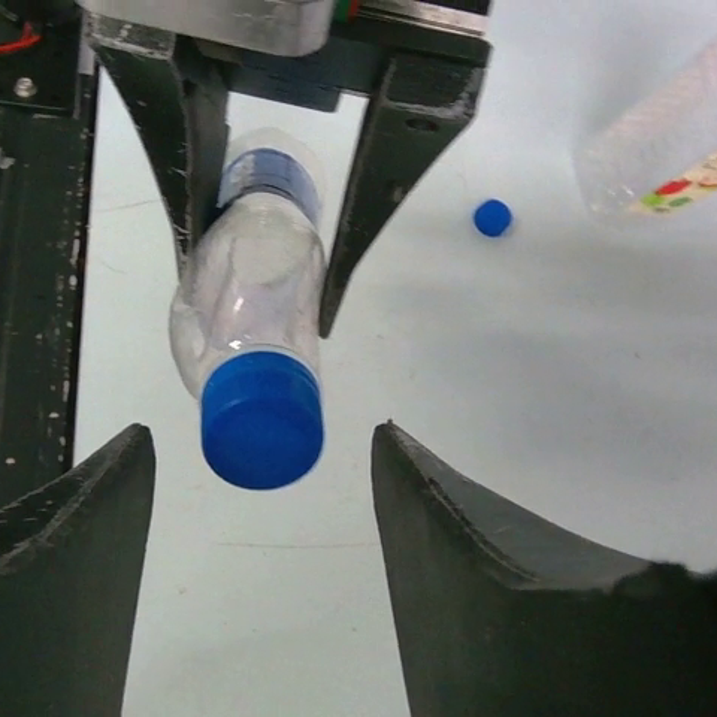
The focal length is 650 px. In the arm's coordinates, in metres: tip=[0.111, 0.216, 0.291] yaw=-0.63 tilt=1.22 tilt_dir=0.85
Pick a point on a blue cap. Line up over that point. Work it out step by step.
Blue cap: pixel (260, 395)
Spot straight below the gripper: (260, 436)
Offset right in the image ≈ -0.001 m
Offset up in the image ≈ 0.008 m
Image right, in the arm's axes = (cos(yaw), sin(yaw)) = (cos(-0.63), sin(-0.63)) = (0.808, -0.589)
Image up, in the arm's axes = (-sin(yaw), cos(yaw)) = (0.589, 0.808)
Move = offset right · image right + offset up · image up = -0.001 · (0.808, -0.589) + 0.008 · (0.589, 0.808) = (0.004, 0.007) m
Target = tip + move = (0.111, 0.216) + (0.004, 0.007) = (0.115, 0.223) m
Length of the move = √(0.004² + 0.007²) = 0.008 m
Lined up already (within 0.02 m)? 0.008 < 0.02, so yes
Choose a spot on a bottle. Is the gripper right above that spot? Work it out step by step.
Bottle: pixel (247, 298)
Spot straight below the gripper: (260, 436)
Offset right in the image ≈ 0.000 m
Offset up in the image ≈ 0.041 m
Image right, in the arm's axes = (cos(yaw), sin(yaw)) = (cos(-0.63), sin(-0.63)) = (0.808, -0.589)
Image up, in the arm's axes = (-sin(yaw), cos(yaw)) = (0.589, 0.808)
Move = offset right · image right + offset up · image up = 0.000 · (0.808, -0.589) + 0.041 · (0.589, 0.808) = (0.024, 0.033) m
Target = tip + move = (0.111, 0.216) + (0.024, 0.033) = (0.135, 0.249) m
Length of the move = √(0.024² + 0.033²) = 0.041 m
Lined up (within 0.02 m)? 0.041 ≥ 0.02, so no
